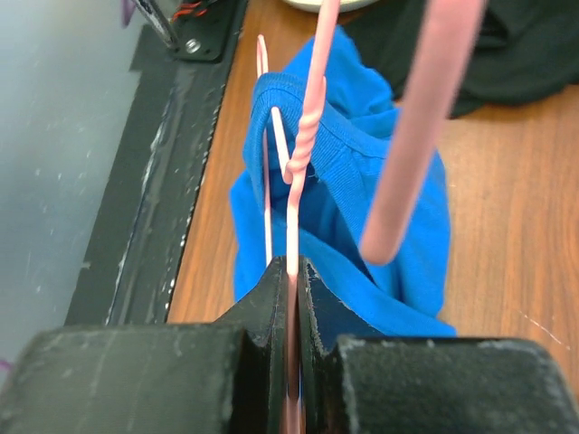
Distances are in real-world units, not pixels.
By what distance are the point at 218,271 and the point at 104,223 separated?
14.5 cm

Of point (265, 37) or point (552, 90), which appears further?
point (265, 37)

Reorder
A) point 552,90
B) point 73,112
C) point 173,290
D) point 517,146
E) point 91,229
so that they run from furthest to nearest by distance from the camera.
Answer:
point 73,112
point 91,229
point 173,290
point 517,146
point 552,90

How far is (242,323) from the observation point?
81mm

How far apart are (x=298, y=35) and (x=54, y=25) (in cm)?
33.2

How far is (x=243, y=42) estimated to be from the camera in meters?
0.409

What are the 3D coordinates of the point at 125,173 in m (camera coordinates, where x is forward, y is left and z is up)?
(0.397, 0.192, 0.055)

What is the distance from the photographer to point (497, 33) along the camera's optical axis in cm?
30.5

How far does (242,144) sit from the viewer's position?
38.1cm

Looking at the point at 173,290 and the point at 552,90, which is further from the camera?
the point at 173,290

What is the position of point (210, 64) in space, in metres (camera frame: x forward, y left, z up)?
(0.408, 0.100, 0.182)

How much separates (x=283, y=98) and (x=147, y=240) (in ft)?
0.865

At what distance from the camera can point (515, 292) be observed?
11.80 inches

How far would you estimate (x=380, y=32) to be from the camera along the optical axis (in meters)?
0.362

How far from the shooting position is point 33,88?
1.470ft

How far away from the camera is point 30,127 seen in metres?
0.436

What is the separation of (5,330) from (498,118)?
1.825 feet

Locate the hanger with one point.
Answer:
[307,145]
